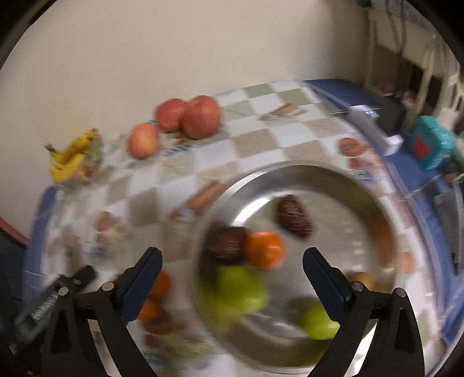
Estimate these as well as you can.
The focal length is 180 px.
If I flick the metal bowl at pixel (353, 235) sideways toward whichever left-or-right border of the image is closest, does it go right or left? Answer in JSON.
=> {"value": "right"}
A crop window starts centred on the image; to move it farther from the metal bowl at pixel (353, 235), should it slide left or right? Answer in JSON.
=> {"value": "left"}
